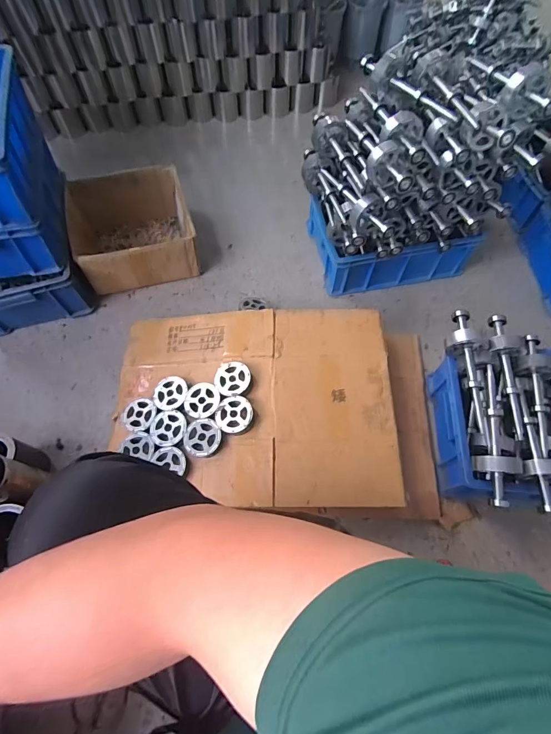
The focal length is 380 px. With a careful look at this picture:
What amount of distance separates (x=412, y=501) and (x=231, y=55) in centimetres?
146.5

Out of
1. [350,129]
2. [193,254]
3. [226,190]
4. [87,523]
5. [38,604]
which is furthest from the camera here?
[226,190]

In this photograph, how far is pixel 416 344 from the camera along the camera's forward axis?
3.238ft

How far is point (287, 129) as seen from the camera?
58.30 inches

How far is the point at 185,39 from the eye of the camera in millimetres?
1205

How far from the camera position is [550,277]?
1.03m

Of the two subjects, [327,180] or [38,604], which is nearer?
[38,604]

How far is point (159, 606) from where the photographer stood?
0.21 metres

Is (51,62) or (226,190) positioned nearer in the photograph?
(51,62)

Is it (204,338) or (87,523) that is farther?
(204,338)

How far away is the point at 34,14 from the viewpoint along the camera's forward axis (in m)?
1.10

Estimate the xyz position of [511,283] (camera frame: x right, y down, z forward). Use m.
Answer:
(0.678, -0.238, 1.100)

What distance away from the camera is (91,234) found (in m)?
1.09

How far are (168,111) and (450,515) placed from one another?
5.062ft

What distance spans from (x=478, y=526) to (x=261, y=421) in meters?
0.51

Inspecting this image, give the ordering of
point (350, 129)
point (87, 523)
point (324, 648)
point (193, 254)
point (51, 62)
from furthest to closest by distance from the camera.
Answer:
point (51, 62) → point (193, 254) → point (350, 129) → point (87, 523) → point (324, 648)

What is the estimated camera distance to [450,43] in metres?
1.07

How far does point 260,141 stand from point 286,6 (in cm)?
40.0

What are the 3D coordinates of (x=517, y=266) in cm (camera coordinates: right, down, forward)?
(70.6, -29.3, 112.1)

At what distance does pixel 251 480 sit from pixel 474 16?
50.40 inches

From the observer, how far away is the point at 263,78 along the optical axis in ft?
4.39

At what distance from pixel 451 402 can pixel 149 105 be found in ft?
4.55

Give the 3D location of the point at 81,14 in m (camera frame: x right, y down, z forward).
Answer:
(-0.569, -1.035, 1.127)
